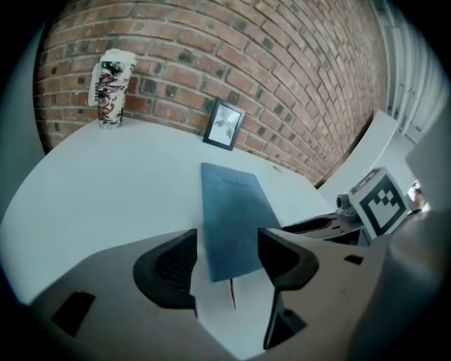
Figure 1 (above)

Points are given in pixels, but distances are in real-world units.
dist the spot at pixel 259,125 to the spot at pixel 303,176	70 cm.
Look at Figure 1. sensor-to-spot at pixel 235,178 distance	24 cm.
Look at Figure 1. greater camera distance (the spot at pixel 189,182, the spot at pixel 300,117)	The spot at pixel 300,117.
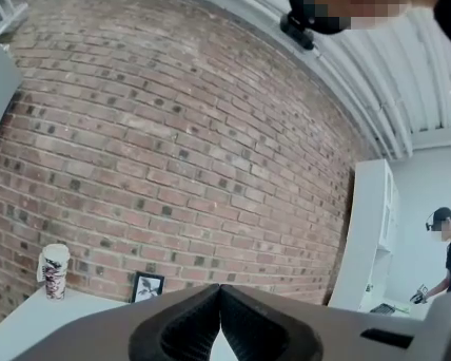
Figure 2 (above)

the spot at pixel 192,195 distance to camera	62 cm.
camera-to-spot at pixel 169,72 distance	64 cm.
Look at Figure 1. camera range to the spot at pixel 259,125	40 cm.
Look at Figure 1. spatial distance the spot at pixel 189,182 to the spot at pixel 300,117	56 cm.
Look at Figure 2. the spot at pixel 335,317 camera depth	5 cm.
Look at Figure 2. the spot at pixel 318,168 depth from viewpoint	100 cm.
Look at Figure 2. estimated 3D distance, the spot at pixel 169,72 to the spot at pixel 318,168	101 cm.
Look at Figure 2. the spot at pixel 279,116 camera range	89 cm.
